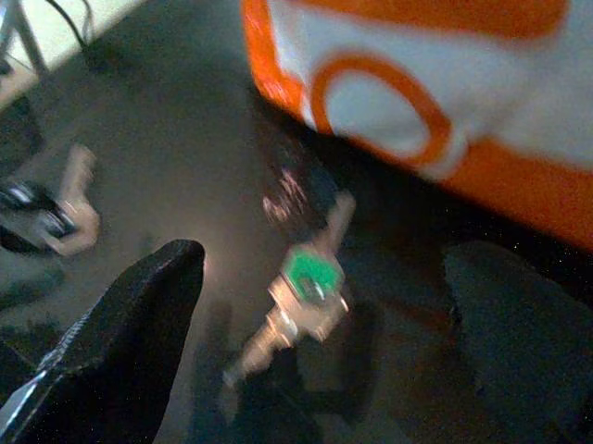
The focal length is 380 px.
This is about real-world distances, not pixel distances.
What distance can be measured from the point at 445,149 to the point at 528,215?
38 millimetres

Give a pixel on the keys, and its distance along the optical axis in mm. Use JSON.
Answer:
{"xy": [302, 310], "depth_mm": 146}

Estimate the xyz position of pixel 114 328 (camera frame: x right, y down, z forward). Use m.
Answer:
(-0.030, 0.018, 0.061)

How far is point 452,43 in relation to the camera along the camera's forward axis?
93mm

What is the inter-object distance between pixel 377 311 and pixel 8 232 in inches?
5.93

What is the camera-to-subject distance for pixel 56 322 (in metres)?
0.141

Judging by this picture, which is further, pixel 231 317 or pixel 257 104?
pixel 257 104

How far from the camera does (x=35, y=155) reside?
0.541 ft

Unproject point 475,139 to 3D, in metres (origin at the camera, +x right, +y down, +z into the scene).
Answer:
(0.055, -0.024, 0.113)

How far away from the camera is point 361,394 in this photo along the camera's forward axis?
0.136 meters

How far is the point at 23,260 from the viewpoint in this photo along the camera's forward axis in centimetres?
14.8

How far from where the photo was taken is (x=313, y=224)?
0.523 ft

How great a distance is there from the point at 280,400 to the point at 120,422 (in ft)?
0.275

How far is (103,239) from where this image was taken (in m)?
0.153

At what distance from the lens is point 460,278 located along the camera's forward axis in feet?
0.303

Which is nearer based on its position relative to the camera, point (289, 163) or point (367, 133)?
point (367, 133)

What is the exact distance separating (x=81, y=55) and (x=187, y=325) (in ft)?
0.548

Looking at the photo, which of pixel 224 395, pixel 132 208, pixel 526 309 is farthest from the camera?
pixel 132 208
